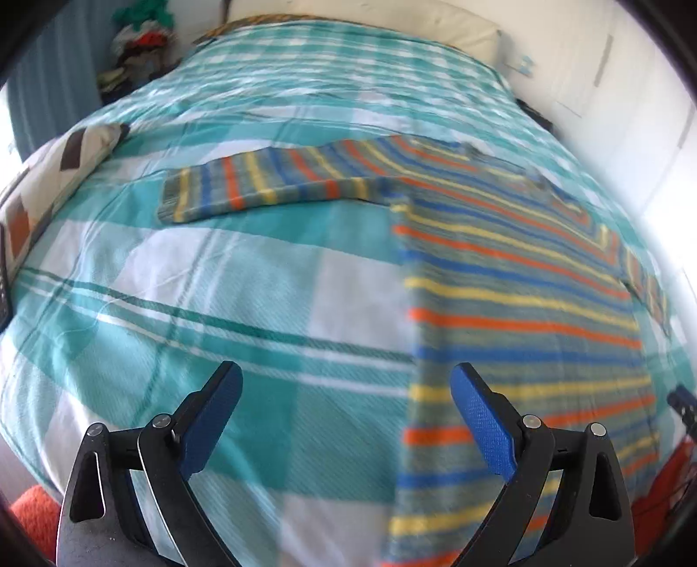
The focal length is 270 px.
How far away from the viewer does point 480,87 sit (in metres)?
0.86

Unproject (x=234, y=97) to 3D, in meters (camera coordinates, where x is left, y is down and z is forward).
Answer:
(0.233, -0.407, 0.428)

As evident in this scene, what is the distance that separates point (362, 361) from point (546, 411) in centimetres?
14.7

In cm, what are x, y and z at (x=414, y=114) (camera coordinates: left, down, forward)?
(-13.4, -32.8, 41.7)

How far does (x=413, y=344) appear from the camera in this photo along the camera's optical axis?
0.549 ft

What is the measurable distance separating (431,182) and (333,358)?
0.23 metres

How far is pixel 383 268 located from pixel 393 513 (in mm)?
167

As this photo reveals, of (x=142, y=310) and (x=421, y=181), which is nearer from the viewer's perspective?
(x=142, y=310)

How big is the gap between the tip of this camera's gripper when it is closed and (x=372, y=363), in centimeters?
3.4

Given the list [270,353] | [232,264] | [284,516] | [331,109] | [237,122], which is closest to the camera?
[284,516]

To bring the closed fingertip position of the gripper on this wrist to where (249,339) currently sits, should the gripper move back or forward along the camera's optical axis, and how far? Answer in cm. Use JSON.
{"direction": "forward", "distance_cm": 2.6}

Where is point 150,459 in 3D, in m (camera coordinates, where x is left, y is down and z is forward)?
(0.050, 0.044, 0.045)

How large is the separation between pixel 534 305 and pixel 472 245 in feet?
0.26

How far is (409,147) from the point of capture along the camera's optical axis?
323mm

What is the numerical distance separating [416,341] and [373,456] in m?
0.08

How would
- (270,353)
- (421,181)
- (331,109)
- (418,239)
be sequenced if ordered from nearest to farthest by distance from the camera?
(270,353), (418,239), (421,181), (331,109)

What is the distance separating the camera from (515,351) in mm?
167

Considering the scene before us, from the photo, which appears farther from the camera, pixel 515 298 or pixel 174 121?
pixel 174 121

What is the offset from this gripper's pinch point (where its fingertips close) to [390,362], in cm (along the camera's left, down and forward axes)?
(-2.9, 1.0, 2.8)

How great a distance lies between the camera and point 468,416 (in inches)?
3.53

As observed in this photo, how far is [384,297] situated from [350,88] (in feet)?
1.90

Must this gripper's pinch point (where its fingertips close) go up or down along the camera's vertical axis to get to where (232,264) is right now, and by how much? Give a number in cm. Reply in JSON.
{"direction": "up", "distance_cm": 5.3}

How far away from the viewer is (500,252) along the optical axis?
22.3 centimetres

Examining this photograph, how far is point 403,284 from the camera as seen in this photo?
19.7cm

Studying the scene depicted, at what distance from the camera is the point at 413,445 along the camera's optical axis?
12.8 cm

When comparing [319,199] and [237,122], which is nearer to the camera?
[319,199]

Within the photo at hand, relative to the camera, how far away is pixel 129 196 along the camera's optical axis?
0.733ft
